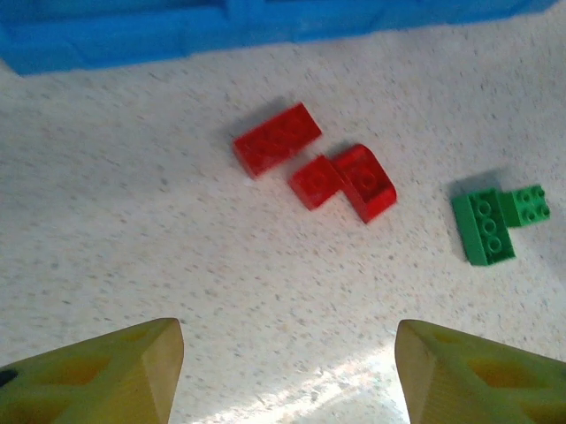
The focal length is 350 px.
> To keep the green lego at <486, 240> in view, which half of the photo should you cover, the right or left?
left
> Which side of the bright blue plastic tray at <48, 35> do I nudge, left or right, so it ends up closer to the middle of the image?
left
